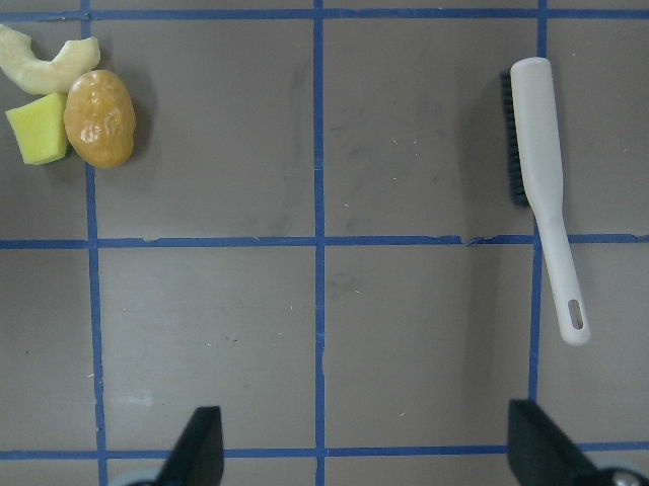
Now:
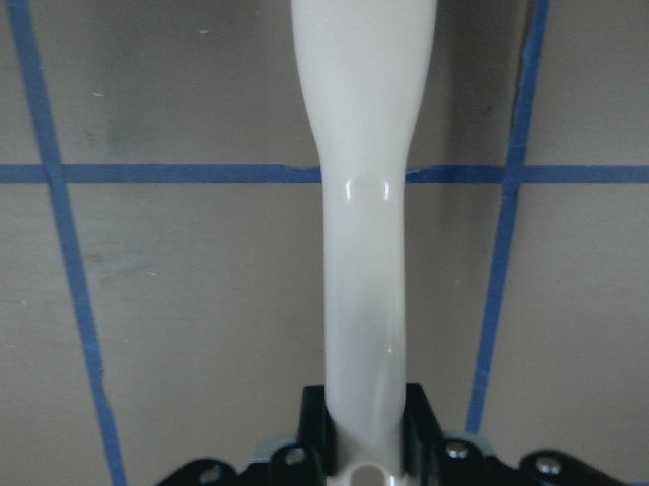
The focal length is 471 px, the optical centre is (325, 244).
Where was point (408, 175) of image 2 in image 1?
[485, 241]
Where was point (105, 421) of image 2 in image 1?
[319, 384]
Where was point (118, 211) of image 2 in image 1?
[345, 259]
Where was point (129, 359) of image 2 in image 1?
[339, 343]
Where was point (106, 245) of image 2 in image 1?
[337, 276]
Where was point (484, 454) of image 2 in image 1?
on the gripper
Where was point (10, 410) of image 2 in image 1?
[268, 375]
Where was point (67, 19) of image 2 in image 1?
[337, 174]
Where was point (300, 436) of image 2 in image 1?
on the gripper
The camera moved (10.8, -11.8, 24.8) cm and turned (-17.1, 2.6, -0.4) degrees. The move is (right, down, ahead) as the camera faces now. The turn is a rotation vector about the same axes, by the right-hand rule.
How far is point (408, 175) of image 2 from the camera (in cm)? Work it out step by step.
In image 1: (485, 241)
Lens distortion: small
Without the rotation = (485, 241) rotated by (17.1, -2.6, 0.4) degrees = (469, 98)
Disparity in y = 98 - 175 = -77 px
Pixels from centre = 98 - 244 = -146 px
Depth = (focal length × move down - pixels from centre × move ahead) / disparity = (471 × (-11.8) - (-146) × 24.8) / (-77) = (-5557.8 - (-3620.8)) / (-77) = -1937 / (-77) = 25.2 cm
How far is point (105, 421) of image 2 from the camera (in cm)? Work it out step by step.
In image 1: (319, 384)
Lens distortion: small
Without the rotation = (319, 384) rotated by (17.1, -2.6, 0.4) degrees = (298, 239)
Disparity in x = 298 - 105 = 193 px
Pixels from centre = 298 - 325 = -27 px
Depth = (focal length × move right - pixels from centre × move ahead) / disparity = (471 × 10.8 - (-27) × 24.8) / 193 = (5086.8 - (-669.6)) / 193 = 5756.4 / 193 = 29.8 cm
